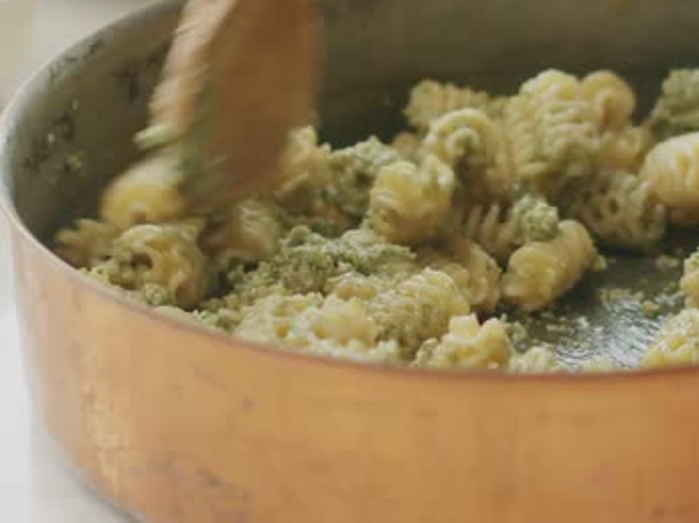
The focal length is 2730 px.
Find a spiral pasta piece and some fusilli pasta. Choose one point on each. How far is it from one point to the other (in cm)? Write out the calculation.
Spiral pasta piece: at (552, 134), depth ≈ 69.9 cm
Fusilli pasta: at (548, 268), depth ≈ 67.2 cm
Offset across the image ≈ 3.3 cm
Depth offset = 69.9 − 67.2 = 2.7 cm
Straight-line distance = √(offset across the image² + depth offset²) = √(3.3² + 2.7²) = 4.3 cm
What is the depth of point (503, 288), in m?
0.677
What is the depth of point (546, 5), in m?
0.757
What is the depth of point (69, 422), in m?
0.594
